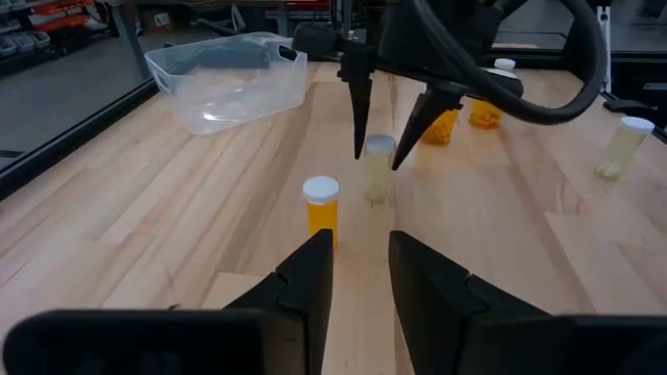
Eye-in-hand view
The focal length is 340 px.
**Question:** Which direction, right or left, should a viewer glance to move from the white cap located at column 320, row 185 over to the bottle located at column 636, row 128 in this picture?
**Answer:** Right

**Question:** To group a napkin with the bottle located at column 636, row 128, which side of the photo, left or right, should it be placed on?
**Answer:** Right

